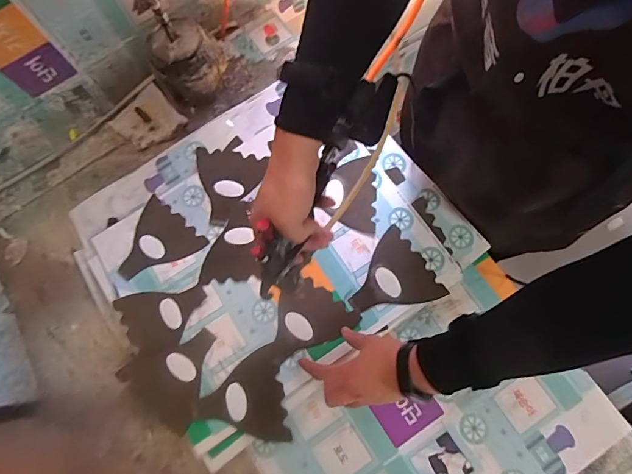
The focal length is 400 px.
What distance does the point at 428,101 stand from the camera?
1.619 ft

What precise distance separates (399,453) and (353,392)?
0.500 ft

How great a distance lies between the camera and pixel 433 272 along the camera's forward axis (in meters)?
0.60

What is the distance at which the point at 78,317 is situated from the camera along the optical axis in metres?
0.64

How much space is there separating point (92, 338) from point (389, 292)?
46.6cm

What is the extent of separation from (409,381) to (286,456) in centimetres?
23.6

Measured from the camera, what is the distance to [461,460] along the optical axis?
547 mm

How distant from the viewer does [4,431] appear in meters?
0.55

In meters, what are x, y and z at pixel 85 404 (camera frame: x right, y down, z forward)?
(-0.341, 0.248, 0.591)

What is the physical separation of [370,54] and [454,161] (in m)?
0.23

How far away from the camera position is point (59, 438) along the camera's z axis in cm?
54.9

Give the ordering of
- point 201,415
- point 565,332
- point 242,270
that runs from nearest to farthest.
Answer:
point 565,332 < point 201,415 < point 242,270

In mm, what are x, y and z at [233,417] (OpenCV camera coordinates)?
(-114, 250, 555)

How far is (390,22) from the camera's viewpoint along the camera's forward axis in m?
0.39

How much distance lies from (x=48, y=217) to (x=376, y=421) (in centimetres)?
63.0

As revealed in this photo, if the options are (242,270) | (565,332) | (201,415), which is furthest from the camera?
(242,270)

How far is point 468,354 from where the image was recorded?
0.42 meters

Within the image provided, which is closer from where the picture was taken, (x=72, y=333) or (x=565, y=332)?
(x=565, y=332)

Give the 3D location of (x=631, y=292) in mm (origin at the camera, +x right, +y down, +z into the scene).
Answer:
(261, 46, 328)

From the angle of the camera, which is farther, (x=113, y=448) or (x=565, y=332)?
(x=113, y=448)

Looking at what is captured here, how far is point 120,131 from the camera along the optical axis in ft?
2.32

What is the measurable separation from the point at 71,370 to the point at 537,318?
25.21 inches

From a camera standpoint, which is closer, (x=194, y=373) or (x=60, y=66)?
(x=194, y=373)
